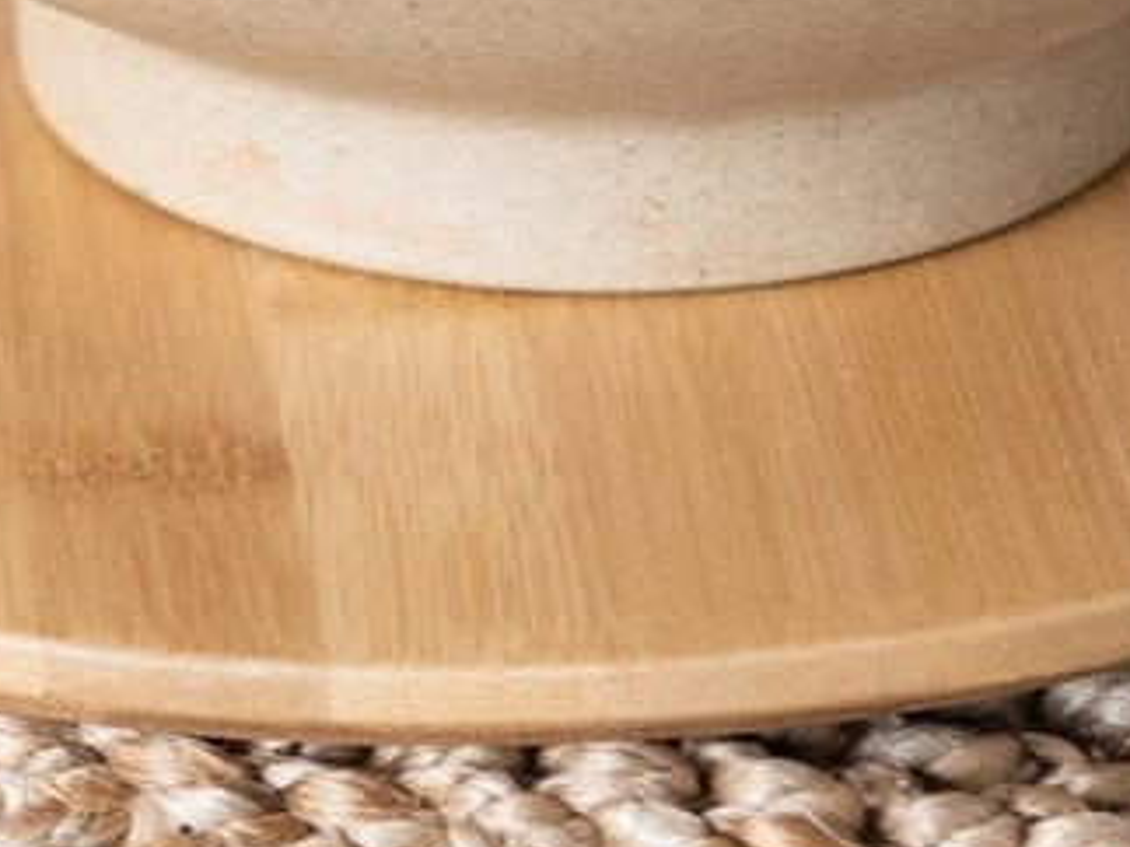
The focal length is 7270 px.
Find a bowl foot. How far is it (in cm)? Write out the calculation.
Position in the image: (592, 169)
Endpoints: (36, 106), (1128, 148)
Apparent span = √((1128 - 36)² + (148 - 106)²) = 1093 px
Physical span ≈ 10.2 cm
Distance = focal length × physical span / apparent span = 7270 × 10.2 / 1093 = 67.8 cm
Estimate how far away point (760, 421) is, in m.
0.658
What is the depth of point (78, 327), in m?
0.680
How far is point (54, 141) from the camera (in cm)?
71.2
